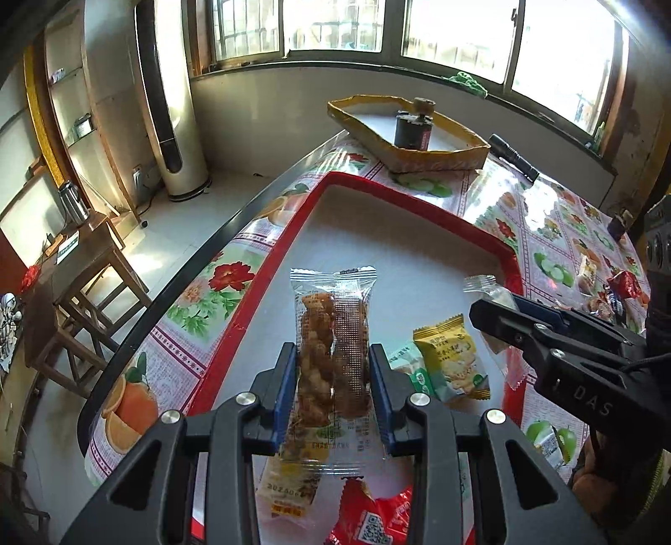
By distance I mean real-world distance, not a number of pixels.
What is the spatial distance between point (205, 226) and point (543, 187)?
1655 millimetres

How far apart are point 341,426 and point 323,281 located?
71 millimetres

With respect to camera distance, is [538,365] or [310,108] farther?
[310,108]

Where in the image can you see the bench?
(87, 263)

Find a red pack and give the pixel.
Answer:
(368, 519)

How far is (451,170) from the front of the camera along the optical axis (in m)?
0.33

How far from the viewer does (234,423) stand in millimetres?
64

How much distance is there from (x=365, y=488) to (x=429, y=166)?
353 millimetres

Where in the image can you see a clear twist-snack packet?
[333,335]

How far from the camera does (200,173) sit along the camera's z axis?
1596mm

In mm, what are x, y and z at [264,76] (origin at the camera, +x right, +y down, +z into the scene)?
(-393, -1191, 1099)

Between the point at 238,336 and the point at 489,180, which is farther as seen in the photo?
the point at 489,180

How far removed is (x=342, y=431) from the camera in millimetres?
103

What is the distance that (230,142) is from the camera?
154.2 cm

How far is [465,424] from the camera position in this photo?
66 mm

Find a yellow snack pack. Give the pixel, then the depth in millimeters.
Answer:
(451, 360), 159 millimeters

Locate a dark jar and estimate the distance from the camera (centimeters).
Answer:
[414,127], 32.2 centimeters

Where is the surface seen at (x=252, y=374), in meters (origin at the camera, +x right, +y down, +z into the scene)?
(-0.050, 0.057, 0.148)

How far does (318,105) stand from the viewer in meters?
1.17

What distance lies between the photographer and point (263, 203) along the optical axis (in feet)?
1.03

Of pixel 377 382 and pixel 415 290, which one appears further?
pixel 415 290

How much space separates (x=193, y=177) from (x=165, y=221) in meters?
0.37
